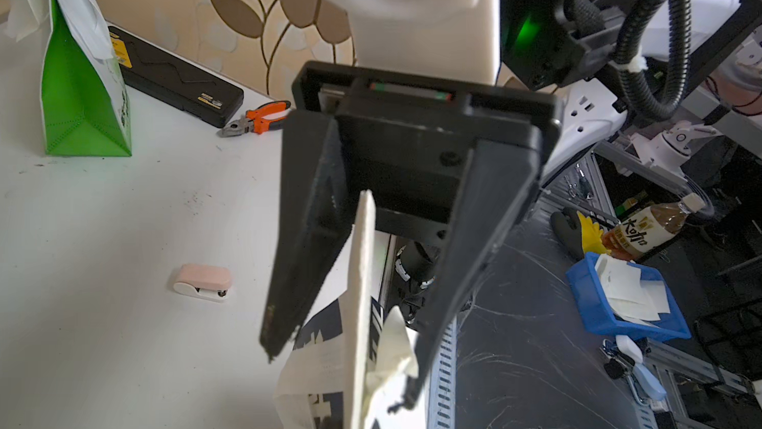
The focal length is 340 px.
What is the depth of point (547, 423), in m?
0.482
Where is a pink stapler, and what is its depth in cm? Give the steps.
Pixel: (203, 284)
Endpoints: (174, 275), (230, 287)
Apparent span = sqrt((230 - 174)^2 + (287 - 275)^2) = 57 px
Physical span: about 6.7 cm
Depth = focal length * physical span / apparent span = 340 * 6.7 / 57 = 40.0 cm
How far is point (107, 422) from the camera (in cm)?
32.9
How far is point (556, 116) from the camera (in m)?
0.123
